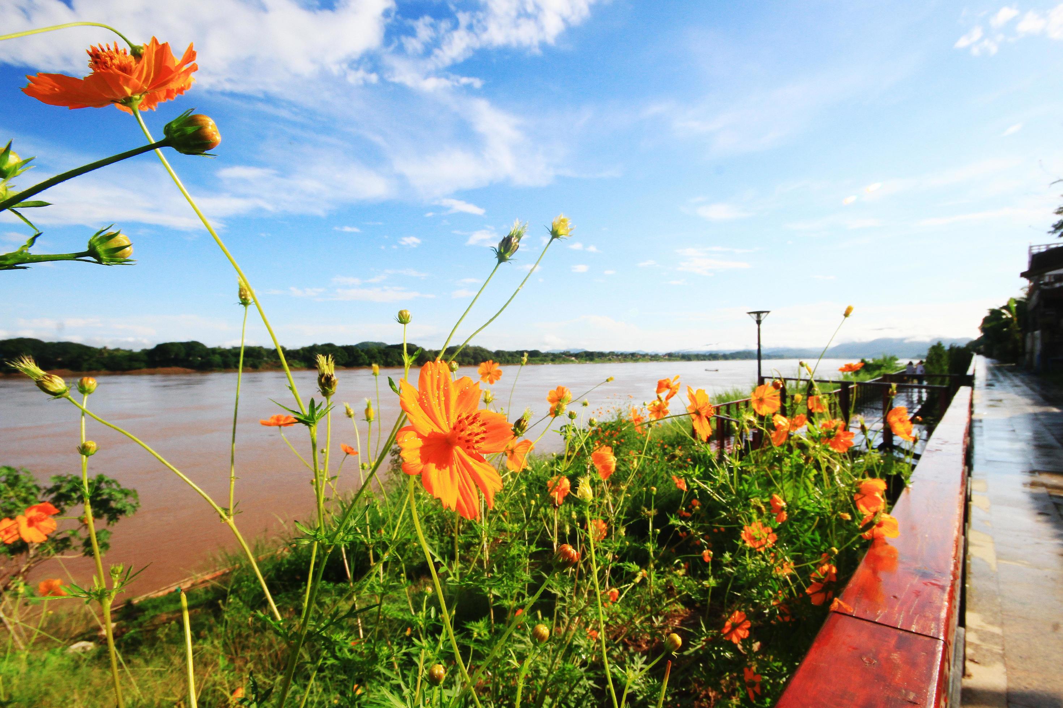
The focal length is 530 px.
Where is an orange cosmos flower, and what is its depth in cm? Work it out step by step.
Location: (118, 80)
Endpoints: (25, 93), (197, 67)
Size in the image = sqrt((197 - 25)**2 + (93 - 67)**2) = 174 px
Physical size ~ 5.0 cm
Depth = focal length * physical size / size in the image = 530 * 5.0 / 174 = 15.2 cm
